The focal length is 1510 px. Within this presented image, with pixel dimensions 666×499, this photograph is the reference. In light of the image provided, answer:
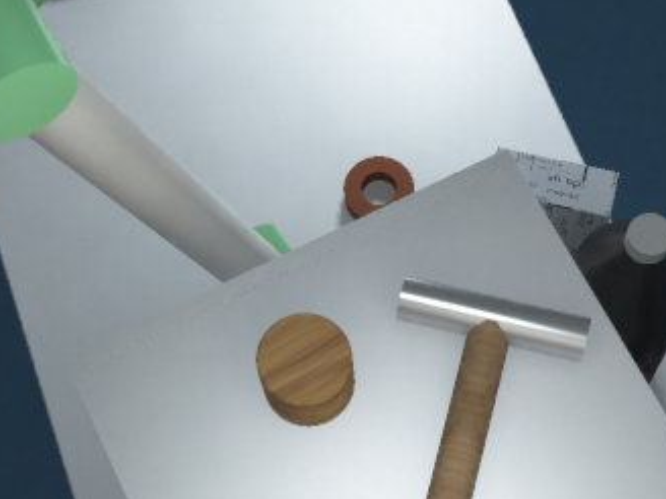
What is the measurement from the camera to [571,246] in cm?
122.0

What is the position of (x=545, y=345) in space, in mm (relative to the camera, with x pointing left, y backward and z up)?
(-122, -870, -56)

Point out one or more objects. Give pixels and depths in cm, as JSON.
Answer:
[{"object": "hammer", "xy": [451, 485], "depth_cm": 83.7}, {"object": "cylinder", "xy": [305, 370], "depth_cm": 84.2}]

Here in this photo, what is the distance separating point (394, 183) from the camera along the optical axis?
1345mm

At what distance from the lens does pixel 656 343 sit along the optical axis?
1082 millimetres

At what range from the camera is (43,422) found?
215.6 cm

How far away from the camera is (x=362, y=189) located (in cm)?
135.3

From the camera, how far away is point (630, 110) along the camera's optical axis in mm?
2297

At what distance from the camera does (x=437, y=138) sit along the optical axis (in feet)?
4.503

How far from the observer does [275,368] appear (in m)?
0.843

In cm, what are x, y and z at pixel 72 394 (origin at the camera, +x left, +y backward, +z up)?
(22.6, -129.9, -12.6)
